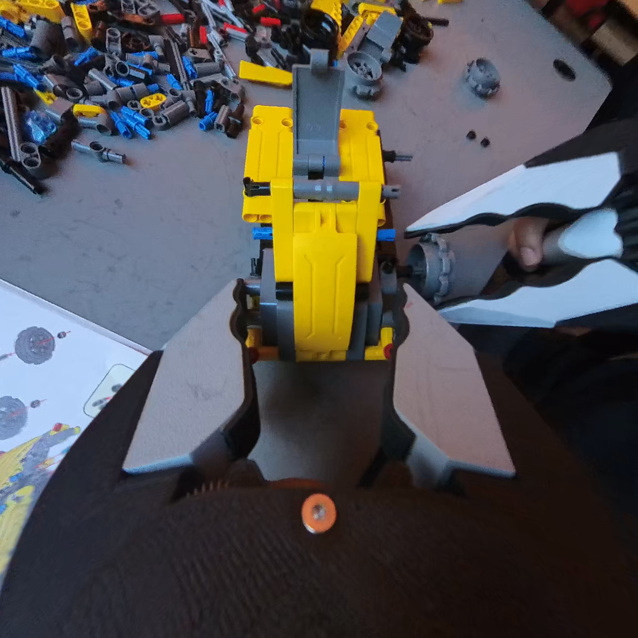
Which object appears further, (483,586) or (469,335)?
(469,335)

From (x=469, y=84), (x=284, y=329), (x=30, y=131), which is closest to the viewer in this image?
(x=284, y=329)

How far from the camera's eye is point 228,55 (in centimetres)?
20.4

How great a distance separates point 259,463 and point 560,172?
0.665ft

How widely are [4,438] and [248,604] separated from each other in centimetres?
13.5

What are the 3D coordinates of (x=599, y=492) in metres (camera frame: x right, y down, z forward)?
(0.177, 0.109, 0.184)

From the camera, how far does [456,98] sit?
0.267m

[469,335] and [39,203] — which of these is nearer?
[39,203]

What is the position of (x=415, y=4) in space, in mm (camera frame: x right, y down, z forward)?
(102, -332, 294)

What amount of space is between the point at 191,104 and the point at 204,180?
5.2cm

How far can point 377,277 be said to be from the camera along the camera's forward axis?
0.136m

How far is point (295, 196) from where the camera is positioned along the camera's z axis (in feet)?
0.356

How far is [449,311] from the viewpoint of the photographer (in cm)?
15.4

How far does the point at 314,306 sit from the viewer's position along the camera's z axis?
118 millimetres

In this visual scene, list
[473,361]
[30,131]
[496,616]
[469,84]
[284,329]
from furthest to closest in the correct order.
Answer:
[469,84], [30,131], [284,329], [473,361], [496,616]

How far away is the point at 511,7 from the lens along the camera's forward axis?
35.6 cm

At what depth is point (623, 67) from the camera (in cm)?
40.9

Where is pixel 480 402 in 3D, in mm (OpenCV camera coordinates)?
(41, 21, 74)

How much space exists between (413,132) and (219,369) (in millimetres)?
252

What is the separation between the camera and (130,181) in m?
0.159

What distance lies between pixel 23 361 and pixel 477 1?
55.1cm

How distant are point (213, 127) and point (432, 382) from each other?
0.658ft

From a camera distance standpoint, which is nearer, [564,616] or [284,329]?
[564,616]
